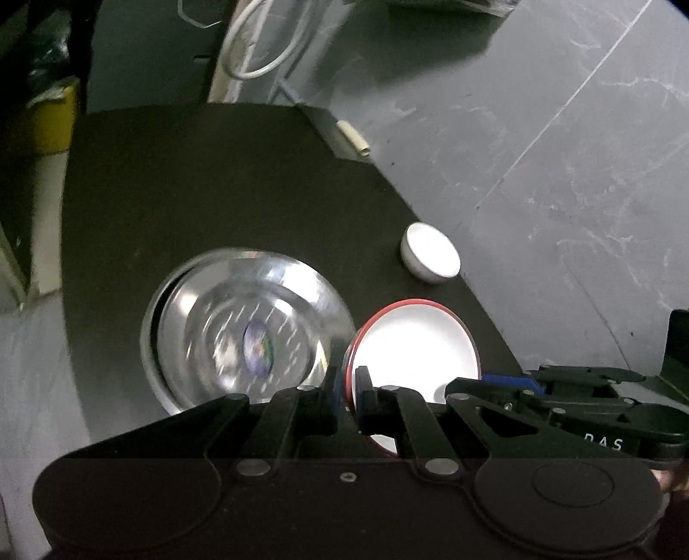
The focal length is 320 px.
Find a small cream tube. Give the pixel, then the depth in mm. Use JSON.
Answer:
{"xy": [355, 138], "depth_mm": 518}

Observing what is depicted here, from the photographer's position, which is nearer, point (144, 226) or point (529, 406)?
point (529, 406)

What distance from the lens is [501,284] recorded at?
1.349ft

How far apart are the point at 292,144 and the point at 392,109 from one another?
0.581ft

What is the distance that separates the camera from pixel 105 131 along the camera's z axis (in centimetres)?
30.0

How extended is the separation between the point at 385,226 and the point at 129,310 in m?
0.332

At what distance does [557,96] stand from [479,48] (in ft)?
0.435

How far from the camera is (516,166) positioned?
0.349m

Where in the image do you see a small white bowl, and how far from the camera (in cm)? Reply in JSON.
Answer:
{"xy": [430, 252], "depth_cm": 38.6}

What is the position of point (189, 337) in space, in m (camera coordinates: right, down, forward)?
(-0.121, 0.032, 0.223)

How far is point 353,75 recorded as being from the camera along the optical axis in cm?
49.9

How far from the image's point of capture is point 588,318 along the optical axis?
0.321 meters

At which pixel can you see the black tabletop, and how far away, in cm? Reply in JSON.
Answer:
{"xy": [215, 181], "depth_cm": 33.8}

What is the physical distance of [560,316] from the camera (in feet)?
1.153

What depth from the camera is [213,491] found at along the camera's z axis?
1.84 inches

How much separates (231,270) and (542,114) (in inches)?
15.55

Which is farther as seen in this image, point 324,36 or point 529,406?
point 324,36

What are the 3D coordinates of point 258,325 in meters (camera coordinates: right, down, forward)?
(-0.075, 0.025, 0.259)

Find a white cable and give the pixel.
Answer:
(253,75)

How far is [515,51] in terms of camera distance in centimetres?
28.4

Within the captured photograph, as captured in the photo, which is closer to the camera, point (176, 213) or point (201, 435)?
point (201, 435)
